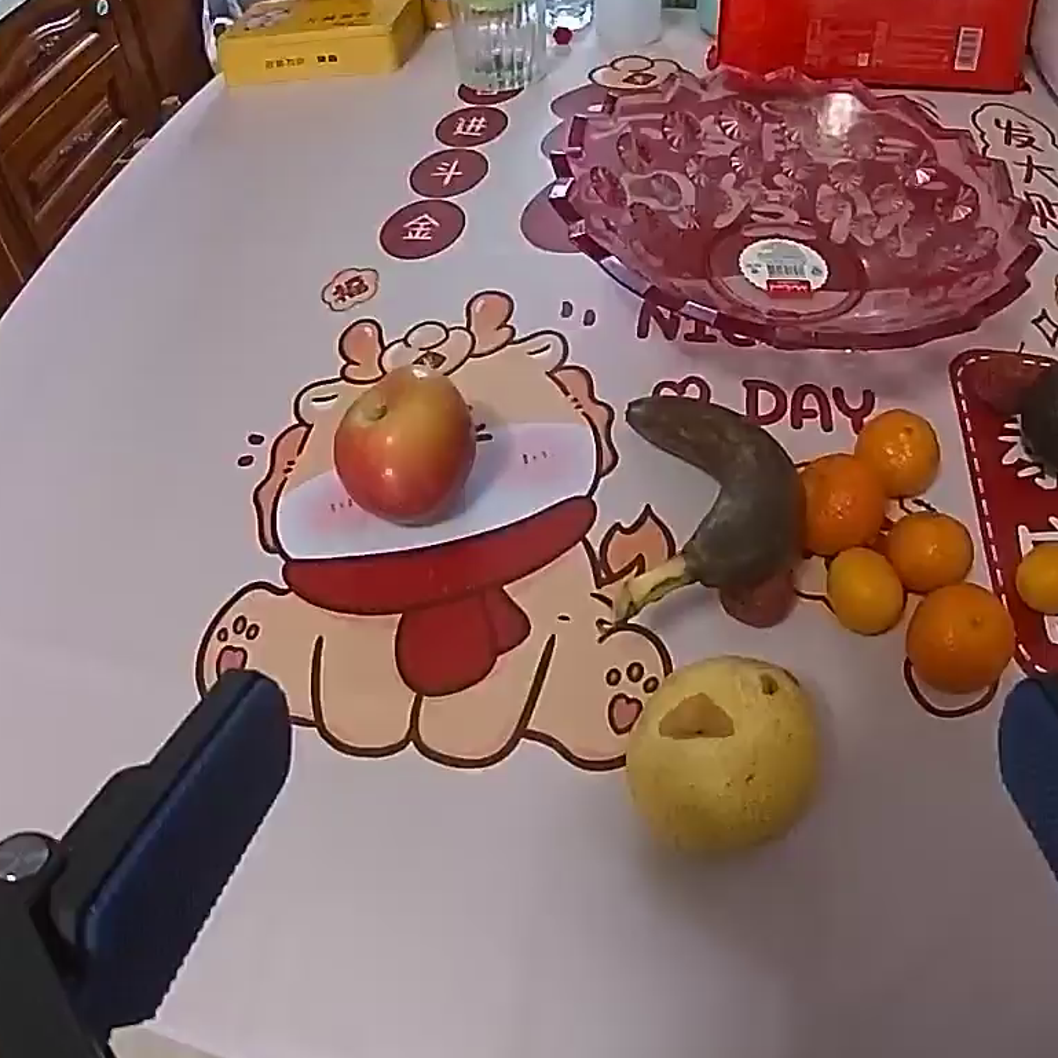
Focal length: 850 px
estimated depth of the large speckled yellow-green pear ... 26 centimetres
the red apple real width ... 7 centimetres
